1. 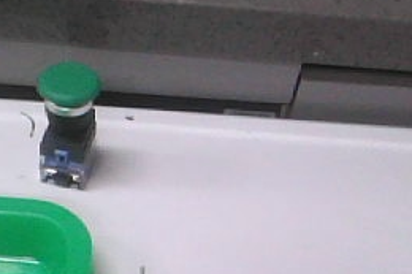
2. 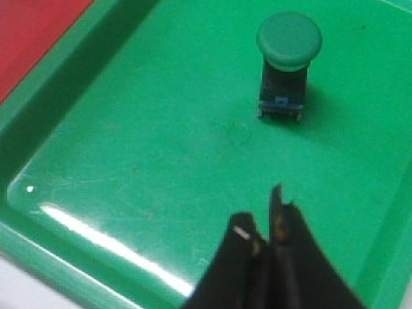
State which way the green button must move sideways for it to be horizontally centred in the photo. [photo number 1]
right
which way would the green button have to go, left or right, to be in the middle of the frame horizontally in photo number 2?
left
